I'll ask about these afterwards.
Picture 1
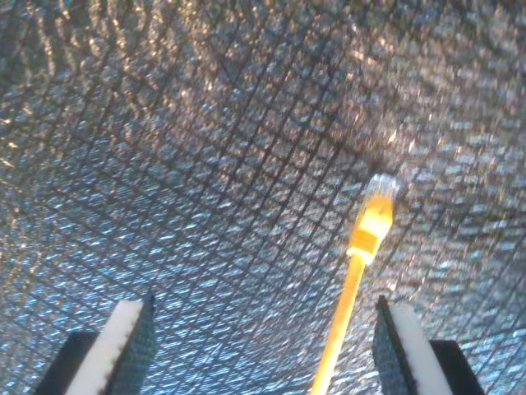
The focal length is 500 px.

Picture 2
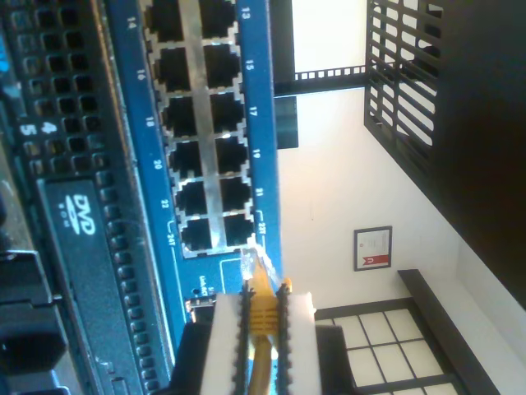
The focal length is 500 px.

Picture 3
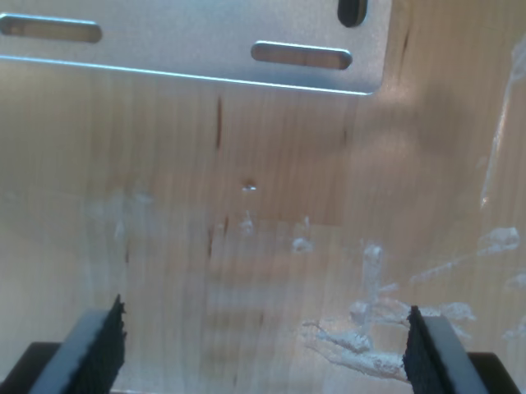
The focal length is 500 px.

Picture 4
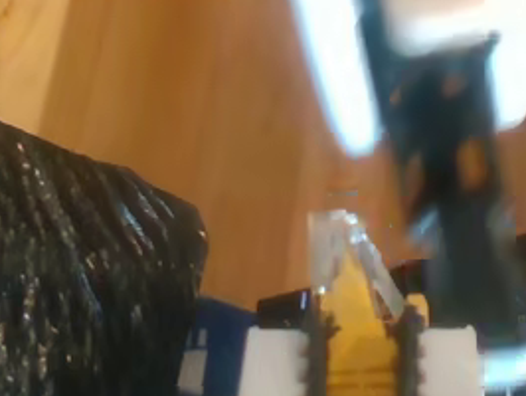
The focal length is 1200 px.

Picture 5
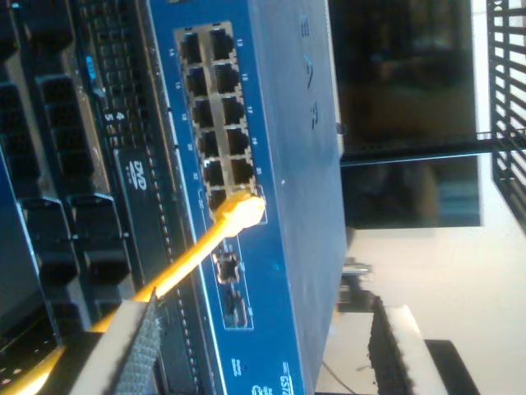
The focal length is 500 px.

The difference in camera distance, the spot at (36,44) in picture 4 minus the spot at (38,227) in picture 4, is 14 cm.
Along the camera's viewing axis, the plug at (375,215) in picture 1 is 21 cm out.
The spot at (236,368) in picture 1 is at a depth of 24 cm.
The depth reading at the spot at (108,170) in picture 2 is 14 cm.
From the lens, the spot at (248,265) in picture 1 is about 23 cm away.
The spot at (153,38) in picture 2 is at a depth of 14 cm.
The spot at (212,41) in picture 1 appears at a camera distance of 22 cm.
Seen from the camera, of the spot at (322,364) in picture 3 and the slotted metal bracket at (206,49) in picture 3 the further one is the spot at (322,364) in picture 3.
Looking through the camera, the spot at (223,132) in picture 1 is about 22 cm away.
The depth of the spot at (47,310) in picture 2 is 16 cm.
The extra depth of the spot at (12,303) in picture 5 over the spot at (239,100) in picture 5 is 17 cm.
